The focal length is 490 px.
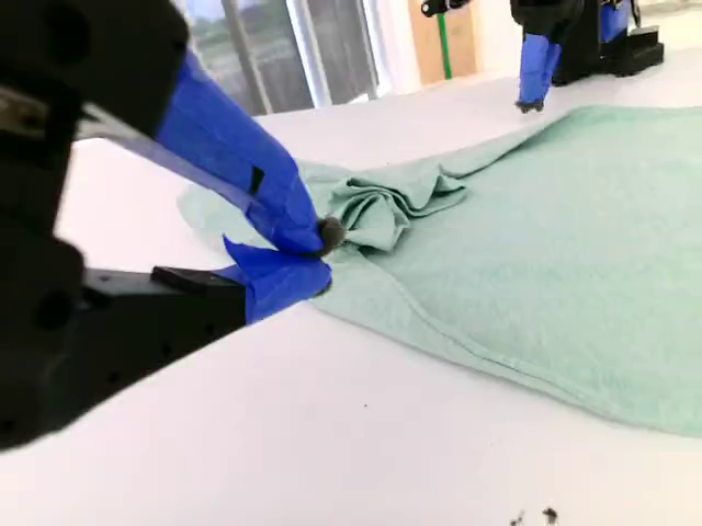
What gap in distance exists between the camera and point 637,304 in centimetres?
23.8

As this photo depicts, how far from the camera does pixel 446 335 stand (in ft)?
0.830

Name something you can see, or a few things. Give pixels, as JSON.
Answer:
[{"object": "shirt", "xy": [548, 241]}]

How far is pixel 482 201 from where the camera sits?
36.7 cm

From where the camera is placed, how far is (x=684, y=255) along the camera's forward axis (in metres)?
0.258

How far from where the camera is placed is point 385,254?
1.099 feet
